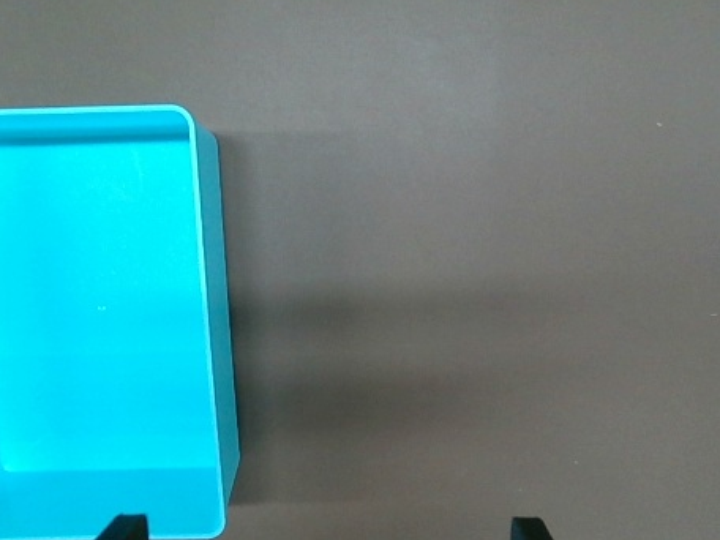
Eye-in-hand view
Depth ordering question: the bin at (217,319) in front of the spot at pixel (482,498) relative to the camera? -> yes
